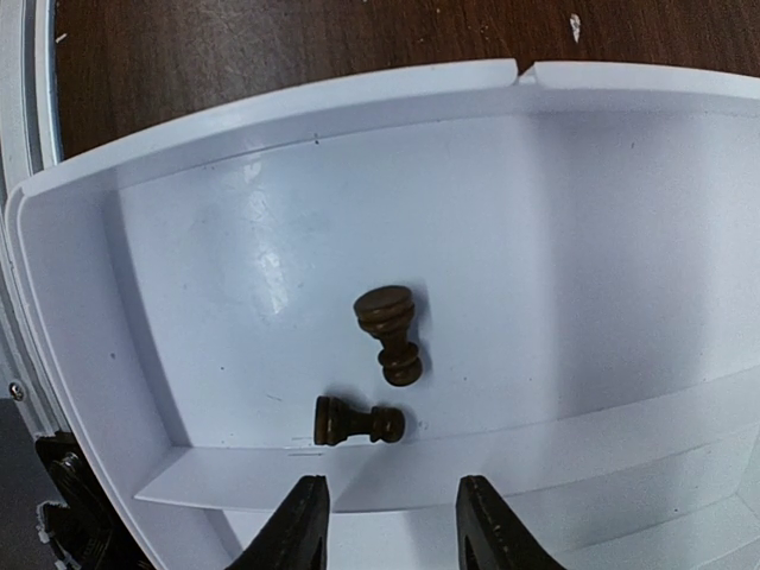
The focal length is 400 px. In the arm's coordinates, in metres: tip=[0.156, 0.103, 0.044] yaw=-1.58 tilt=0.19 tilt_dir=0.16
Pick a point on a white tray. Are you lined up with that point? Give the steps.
White tray: at (563, 210)
Spot straight below the gripper: (394, 442)
Error right in the image ≈ 0.049 m
Error up in the image ≈ 0.068 m
Image right, in the arm's axes = (cos(yaw), sin(yaw)) = (cos(-1.58), sin(-1.58)) = (-0.009, -1.000)
Image up, in the arm's axes = (-sin(yaw), cos(yaw)) = (1.000, -0.009)
Move = error right × image right + error up × image up = 0.049 × (-0.009, -1.000) + 0.068 × (1.000, -0.009) = (0.068, -0.050) m
Target = tip + move = (0.156, 0.103) + (0.068, -0.050) = (0.224, 0.053) m
Distance to move = √(0.068² + (-0.050)²) = 0.084 m
Lined up (within 0.02 m)? 0.084 ≥ 0.02, so no
